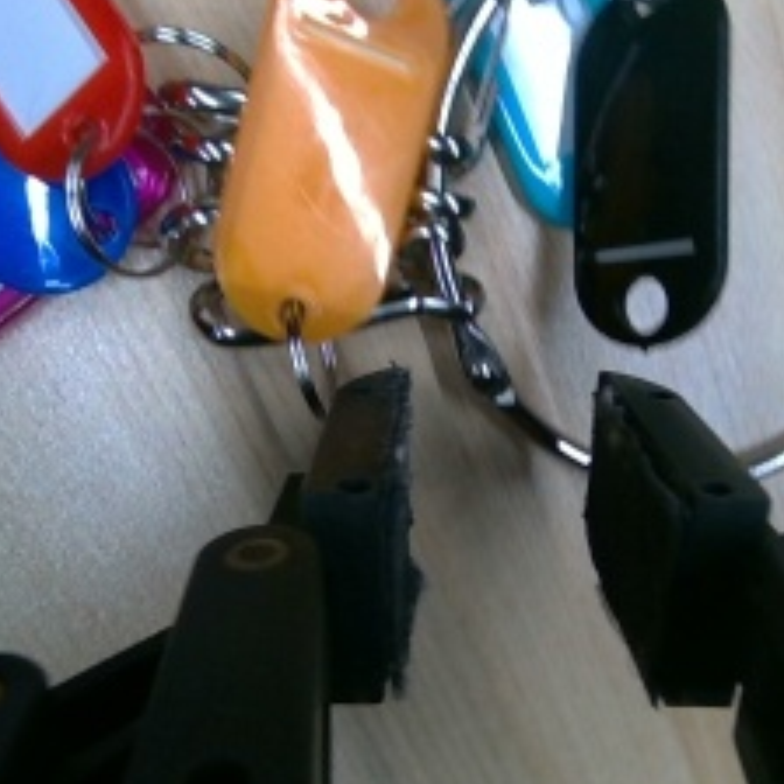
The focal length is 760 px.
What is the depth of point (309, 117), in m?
0.090
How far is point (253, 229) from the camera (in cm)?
9.2
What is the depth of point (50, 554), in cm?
10.9
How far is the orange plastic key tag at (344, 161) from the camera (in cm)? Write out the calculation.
Physical size ≈ 2.1 cm
Endpoints: (241, 136), (414, 178)
Apparent size = √((414 − 241)² + (178 − 136)²) = 178 px
Depth = focal length × physical size ÷ apparent size = 760 × 2.1 ÷ 178 = 9.0 cm
